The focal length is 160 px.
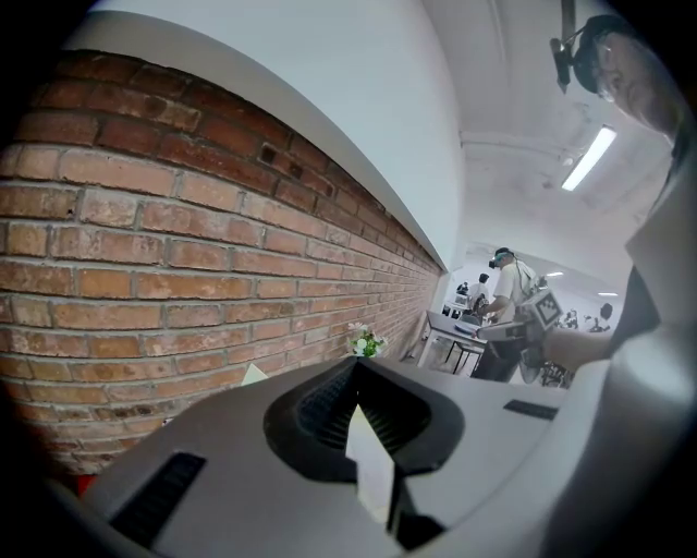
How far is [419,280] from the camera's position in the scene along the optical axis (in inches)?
63.06

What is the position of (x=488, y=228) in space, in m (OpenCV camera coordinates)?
(2.495, -0.915, 2.416)

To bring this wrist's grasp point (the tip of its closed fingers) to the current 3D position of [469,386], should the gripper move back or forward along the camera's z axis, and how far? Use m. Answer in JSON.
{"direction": "back", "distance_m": 0.056}

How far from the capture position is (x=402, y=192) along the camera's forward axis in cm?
48.4

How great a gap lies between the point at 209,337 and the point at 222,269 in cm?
15.4

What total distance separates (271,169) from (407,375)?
16.41 inches

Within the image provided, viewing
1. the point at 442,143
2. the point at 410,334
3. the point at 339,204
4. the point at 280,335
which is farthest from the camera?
the point at 410,334

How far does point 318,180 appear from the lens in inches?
15.74

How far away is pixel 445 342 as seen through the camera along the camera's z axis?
2.975 m

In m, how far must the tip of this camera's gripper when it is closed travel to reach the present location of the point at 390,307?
1.036

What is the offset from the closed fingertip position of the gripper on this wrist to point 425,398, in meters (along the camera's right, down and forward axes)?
(0.021, -0.006, -0.057)

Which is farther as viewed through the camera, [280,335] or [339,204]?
[339,204]

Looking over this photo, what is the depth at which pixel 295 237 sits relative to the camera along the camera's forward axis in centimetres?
40.1

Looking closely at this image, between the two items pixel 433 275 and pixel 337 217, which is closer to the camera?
pixel 337 217

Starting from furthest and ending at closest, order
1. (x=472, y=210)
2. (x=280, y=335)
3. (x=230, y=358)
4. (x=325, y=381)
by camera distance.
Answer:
(x=472, y=210) → (x=280, y=335) → (x=230, y=358) → (x=325, y=381)

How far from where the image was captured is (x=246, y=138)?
0.764 feet

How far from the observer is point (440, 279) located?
114.57 inches

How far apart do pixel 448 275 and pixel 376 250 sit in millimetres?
2756

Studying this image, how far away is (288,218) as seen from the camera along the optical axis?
0.369 meters

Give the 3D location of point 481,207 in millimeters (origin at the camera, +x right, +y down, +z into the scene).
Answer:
(2386, -1299, 2405)

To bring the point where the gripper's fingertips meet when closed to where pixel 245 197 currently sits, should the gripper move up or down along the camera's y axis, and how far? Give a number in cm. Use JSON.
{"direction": "up", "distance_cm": 21.6}

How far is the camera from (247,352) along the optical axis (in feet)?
1.185

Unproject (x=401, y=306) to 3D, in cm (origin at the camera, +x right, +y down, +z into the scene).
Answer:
(40.8, 23.4, 130.5)

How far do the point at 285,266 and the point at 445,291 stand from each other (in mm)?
3191

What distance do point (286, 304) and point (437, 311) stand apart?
3.171 meters

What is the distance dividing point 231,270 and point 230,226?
0.091 m

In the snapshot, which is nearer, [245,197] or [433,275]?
[245,197]
